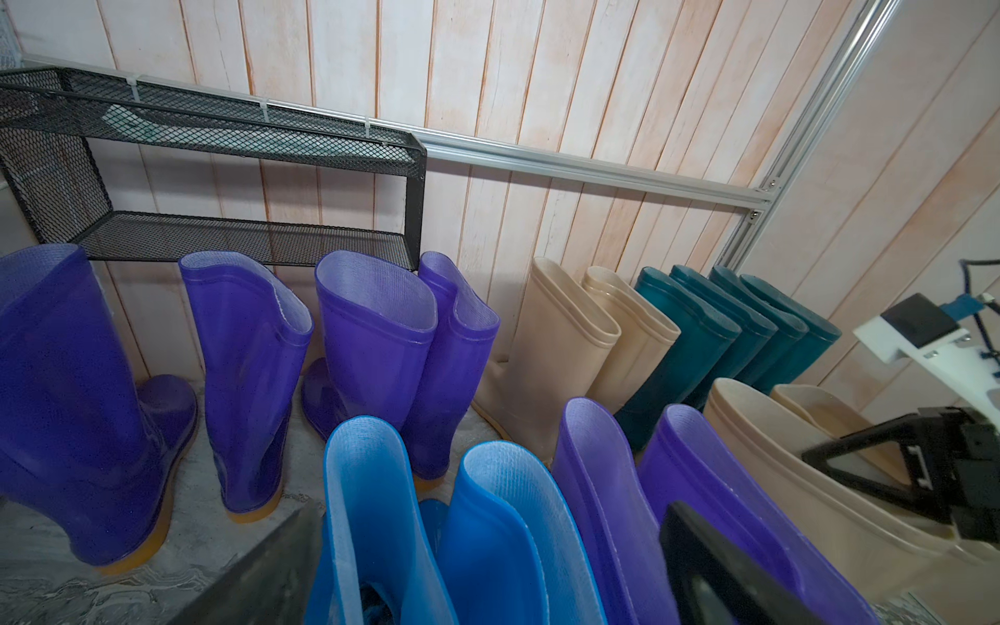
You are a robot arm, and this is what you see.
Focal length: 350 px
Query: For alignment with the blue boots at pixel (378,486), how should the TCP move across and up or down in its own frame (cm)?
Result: 6.9 to the left / 9.5 down
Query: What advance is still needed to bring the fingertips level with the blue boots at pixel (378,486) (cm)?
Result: 8.7
